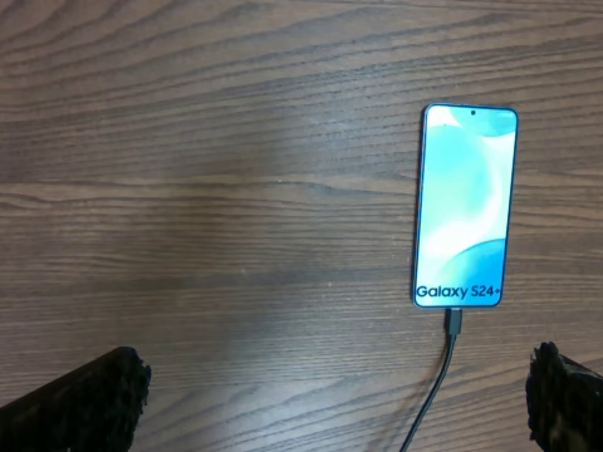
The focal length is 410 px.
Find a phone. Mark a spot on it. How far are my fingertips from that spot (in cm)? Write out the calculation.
Where the fingertips would meet: at (338, 370), depth: about 9.5 cm
Phone: at (469, 131), depth: about 30.8 cm
Forward = object depth - fingertip depth = 30.8 - 9.5 = 21.3 cm
Right of the fingertips: about 9.6 cm
Down from the fingertips: about -10.6 cm
Straight-line distance = sqrt(forward^2 + right^2 + down^2) = sqrt(21.3^2 + 9.6^2 + (-10.6)^2) = 25.7 cm
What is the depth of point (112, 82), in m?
0.274
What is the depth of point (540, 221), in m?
0.337
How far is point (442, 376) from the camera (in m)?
0.336
